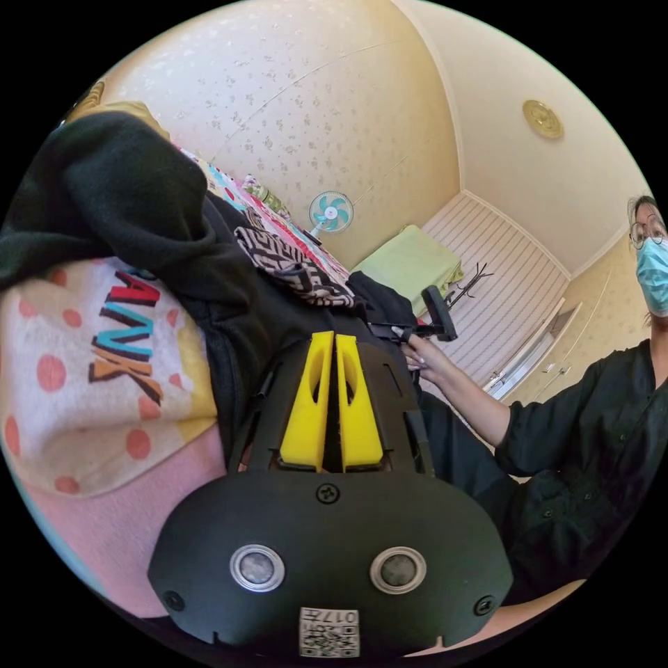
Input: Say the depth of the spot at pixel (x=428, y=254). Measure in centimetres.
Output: 233.8 cm.
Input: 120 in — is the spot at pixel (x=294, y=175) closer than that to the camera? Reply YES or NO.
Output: YES.
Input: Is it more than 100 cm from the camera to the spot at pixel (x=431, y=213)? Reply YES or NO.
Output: YES.
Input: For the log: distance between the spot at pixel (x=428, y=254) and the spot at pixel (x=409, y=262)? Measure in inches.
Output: 12.3 in.
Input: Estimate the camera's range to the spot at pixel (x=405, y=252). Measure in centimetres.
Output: 243.5 cm.
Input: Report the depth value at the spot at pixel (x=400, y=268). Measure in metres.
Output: 2.415 m.
